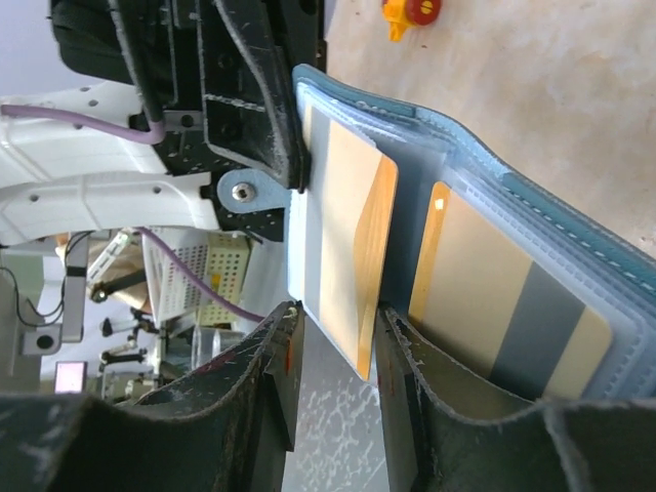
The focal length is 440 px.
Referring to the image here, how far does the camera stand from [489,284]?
96mm

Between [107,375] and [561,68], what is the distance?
3.200 meters

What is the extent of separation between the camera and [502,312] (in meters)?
0.095

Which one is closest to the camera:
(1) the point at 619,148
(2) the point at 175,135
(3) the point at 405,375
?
(3) the point at 405,375

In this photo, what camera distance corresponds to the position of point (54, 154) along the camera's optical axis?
334 millimetres

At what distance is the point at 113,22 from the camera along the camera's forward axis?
9.65 inches

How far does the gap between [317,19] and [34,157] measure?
0.261m

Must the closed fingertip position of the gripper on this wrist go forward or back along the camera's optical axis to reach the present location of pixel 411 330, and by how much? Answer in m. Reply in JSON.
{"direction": "back", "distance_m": 0.038}

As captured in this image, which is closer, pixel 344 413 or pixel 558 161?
pixel 558 161

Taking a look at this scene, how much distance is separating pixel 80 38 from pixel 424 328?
25.4 cm

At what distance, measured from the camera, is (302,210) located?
0.561 ft

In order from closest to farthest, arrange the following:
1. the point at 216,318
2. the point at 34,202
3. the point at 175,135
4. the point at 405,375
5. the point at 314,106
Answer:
the point at 405,375
the point at 314,106
the point at 175,135
the point at 34,202
the point at 216,318

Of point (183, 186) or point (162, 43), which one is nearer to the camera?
point (162, 43)

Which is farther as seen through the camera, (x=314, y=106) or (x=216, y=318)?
(x=216, y=318)

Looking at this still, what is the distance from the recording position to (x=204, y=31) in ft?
0.632

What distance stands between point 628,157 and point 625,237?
0.039 m

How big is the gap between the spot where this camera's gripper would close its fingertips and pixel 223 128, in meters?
0.111

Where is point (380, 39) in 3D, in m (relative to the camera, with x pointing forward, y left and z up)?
(0.457, -0.055, 0.214)

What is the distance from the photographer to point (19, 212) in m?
0.383

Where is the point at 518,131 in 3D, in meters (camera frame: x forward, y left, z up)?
(0.275, -0.121, 0.072)

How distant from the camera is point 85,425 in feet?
0.110

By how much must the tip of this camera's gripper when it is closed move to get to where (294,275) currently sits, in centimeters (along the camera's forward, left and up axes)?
(4.5, 1.7, 0.9)

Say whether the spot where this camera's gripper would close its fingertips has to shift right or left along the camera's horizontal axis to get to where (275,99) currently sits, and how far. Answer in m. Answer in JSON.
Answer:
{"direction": "left", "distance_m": 0.022}

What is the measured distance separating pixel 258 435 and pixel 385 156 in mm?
79

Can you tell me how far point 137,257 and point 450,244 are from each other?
53.43 inches

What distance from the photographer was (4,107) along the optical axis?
12.99 inches

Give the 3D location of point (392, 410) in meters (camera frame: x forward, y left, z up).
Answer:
(0.101, -0.015, -0.038)
